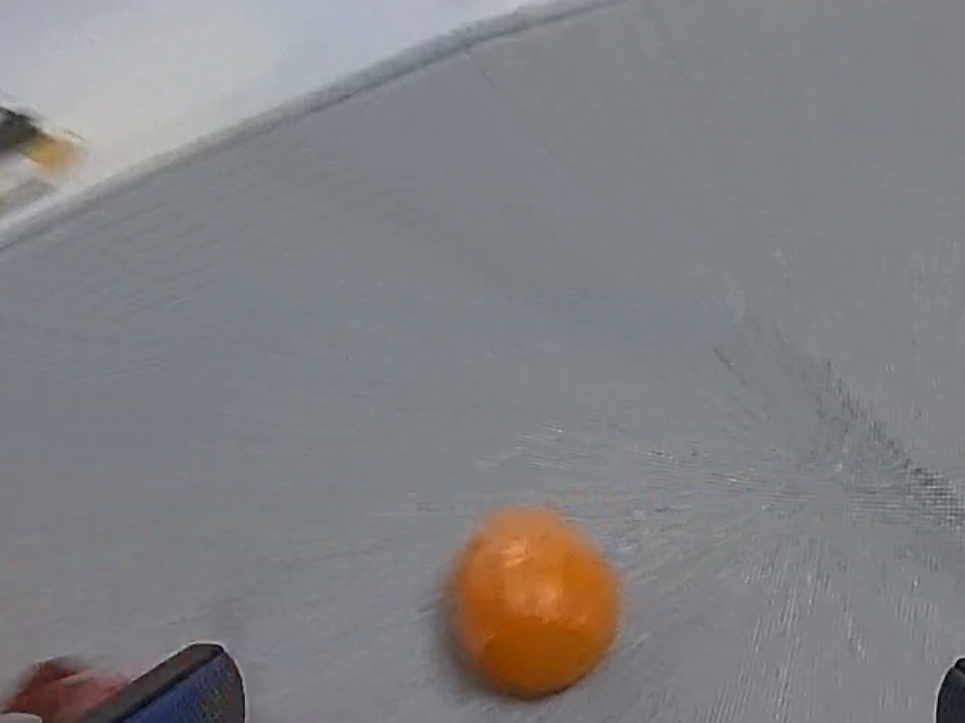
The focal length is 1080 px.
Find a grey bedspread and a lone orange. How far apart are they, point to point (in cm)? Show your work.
Grey bedspread: at (961, 252), depth: about 29.6 cm
Lone orange: at (534, 620), depth: about 19.9 cm
Difference across the image: about 14.5 cm
Depth difference = 29.6 - 19.9 = 9.7 cm
Total distance = sqrt(difference across the image^2 + depth difference^2) = sqrt(14.5^2 + 9.7^2) = 17.4 cm
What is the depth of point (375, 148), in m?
0.365
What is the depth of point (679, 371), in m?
0.271
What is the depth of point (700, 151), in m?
0.345
